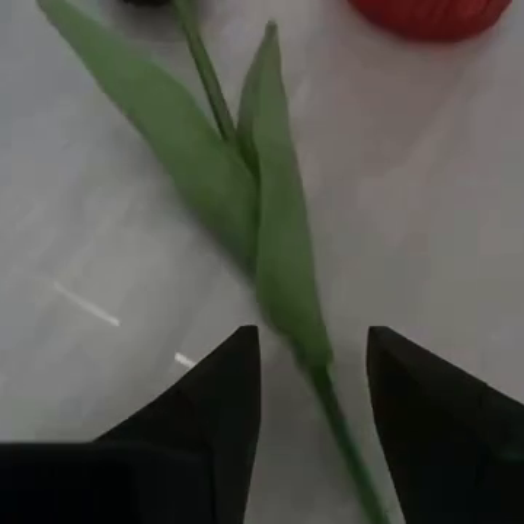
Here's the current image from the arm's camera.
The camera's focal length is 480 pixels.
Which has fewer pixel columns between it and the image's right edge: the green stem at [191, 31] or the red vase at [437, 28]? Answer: The red vase
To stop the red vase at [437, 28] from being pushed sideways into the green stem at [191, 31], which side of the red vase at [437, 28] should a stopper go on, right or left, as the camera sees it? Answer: Left
